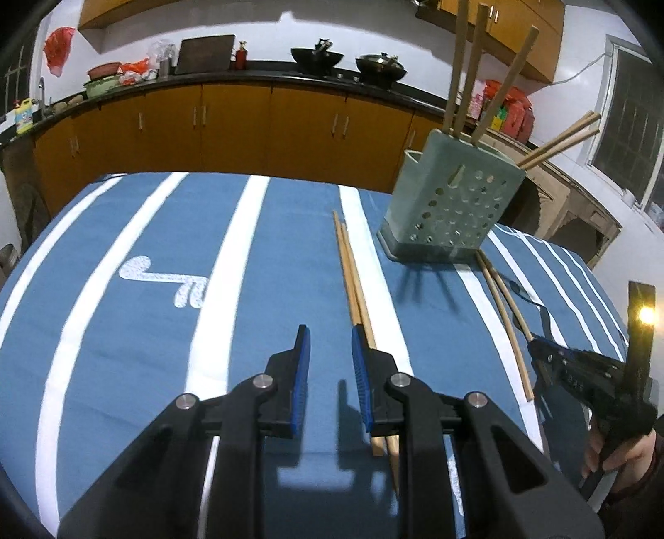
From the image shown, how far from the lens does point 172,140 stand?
112.9 centimetres

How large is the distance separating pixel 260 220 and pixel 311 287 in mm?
112

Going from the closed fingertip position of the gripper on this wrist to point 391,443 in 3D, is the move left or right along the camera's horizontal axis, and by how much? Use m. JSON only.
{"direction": "right", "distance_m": 0.039}

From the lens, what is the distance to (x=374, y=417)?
6.6 centimetres

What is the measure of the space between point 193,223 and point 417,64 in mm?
2016

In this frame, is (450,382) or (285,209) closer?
(450,382)

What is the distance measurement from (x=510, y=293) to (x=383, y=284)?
19.4cm

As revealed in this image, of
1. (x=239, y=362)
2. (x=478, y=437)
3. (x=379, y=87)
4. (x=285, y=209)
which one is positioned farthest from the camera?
(x=379, y=87)

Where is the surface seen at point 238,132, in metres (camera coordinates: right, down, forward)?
(-0.507, -0.753, 1.176)

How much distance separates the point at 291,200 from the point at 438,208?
18.6 cm

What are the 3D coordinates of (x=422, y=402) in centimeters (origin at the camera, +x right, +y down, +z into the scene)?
(2.8, 4.1, 6.7)

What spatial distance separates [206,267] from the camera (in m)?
0.21

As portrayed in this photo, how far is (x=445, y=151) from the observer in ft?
0.60

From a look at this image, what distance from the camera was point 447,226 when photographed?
0.830 ft

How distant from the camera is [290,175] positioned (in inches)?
55.32

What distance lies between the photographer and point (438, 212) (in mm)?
237

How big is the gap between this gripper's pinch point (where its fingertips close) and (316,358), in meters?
0.05

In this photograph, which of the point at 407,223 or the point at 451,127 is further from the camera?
the point at 407,223

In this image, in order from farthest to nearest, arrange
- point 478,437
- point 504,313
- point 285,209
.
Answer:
1. point 285,209
2. point 504,313
3. point 478,437

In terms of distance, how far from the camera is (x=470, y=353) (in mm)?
200

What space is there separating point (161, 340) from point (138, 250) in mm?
117

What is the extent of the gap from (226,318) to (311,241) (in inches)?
5.01

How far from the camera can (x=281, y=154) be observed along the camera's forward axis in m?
1.31

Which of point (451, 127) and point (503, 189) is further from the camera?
point (503, 189)

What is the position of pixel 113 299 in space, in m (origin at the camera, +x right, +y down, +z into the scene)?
(-0.190, 0.026, 0.161)

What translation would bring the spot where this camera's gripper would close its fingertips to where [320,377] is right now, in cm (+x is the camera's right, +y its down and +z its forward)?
(-0.7, 3.9, 3.4)

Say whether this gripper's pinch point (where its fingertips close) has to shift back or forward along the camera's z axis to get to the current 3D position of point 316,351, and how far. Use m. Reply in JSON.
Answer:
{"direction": "forward", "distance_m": 0.048}
